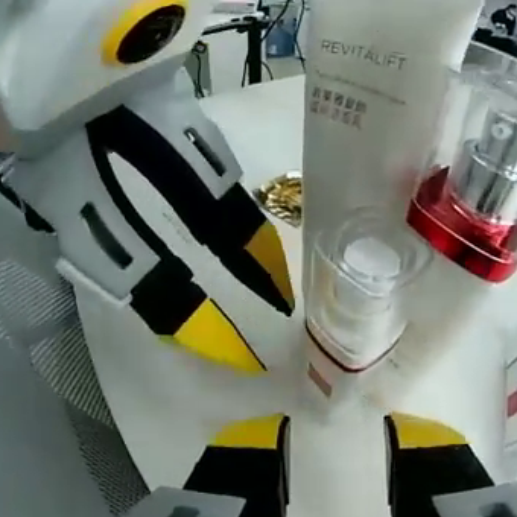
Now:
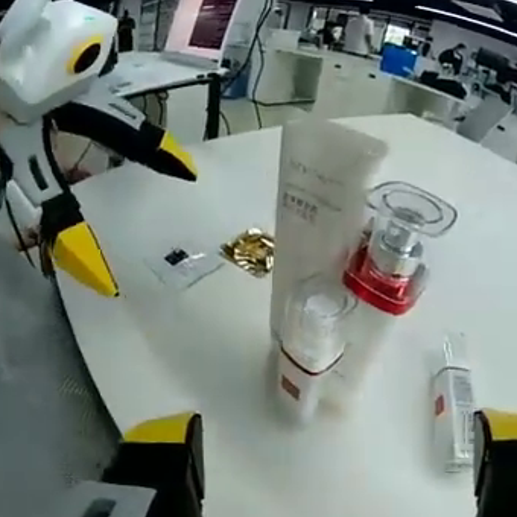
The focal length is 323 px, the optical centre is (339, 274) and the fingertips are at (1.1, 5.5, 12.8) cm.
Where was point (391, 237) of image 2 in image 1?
[493, 145]
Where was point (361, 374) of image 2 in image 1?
[429, 361]
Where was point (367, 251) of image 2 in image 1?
[447, 172]
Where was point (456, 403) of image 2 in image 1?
out of view
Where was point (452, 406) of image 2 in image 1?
out of view
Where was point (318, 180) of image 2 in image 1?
[367, 61]
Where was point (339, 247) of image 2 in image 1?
[403, 160]
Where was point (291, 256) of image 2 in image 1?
[324, 184]
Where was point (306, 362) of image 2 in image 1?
[343, 353]
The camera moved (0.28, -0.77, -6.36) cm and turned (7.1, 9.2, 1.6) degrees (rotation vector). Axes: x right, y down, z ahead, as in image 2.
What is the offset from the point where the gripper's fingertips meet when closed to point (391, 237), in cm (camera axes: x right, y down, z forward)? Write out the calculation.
Match in image 1: (493, 145)
Lens distortion: too large to triangulate
Estimated depth ~ 14.3 cm
Right of the camera = (x - centre x) * depth / focal length = (391 - 339) * 14.3 / 323 = 2.3 cm
Down from the camera = (y - centre y) * depth / focal length = (237 - 274) * 14.3 / 323 = -1.6 cm
Offset = (right, down, depth) - fingertips = (2.3, -1.6, 14.3) - (1.1, 5.5, 12.8) = (1.2, -7.1, 1.5) cm
Between the fingers? no
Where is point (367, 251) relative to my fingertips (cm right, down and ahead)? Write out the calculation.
Match in image 1: (447, 172)
Lens distortion: too large to triangulate
Estimated depth ~ 15.9 cm
Right of the camera = (x - centre x) * depth / focal length = (367 - 339) * 15.9 / 323 = 1.4 cm
Down from the camera = (y - centre y) * depth / focal length = (251 - 274) * 15.9 / 323 = -1.1 cm
Offset = (right, down, depth) - fingertips = (1.4, -1.1, 15.9) - (1.1, 5.5, 12.8) = (0.3, -6.6, 3.1) cm
Between the fingers? no
